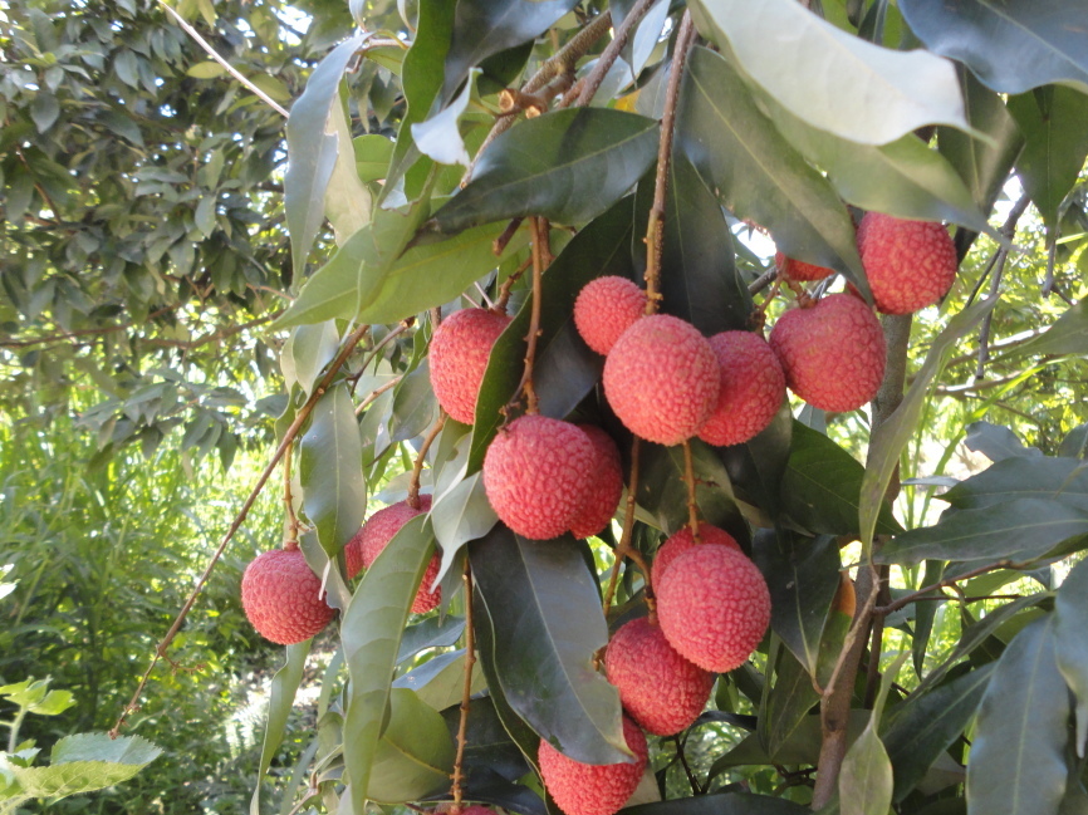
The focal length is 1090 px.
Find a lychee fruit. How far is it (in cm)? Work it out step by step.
Pixel: (661, 379)
Opposite edges: (653, 315), (671, 443)
Apparent size = sqrt((671 - 653)**2 + (443 - 315)**2) = 129 px
Physical size ~ 3.2 cm
Depth = focal length * physical size / apparent size = 1090 * 3.2 / 129 = 27.0 cm
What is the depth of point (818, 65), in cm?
20.5
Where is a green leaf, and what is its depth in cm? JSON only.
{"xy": [1019, 767], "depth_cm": 27.7}
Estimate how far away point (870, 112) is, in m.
0.20
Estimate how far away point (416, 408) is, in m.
0.39
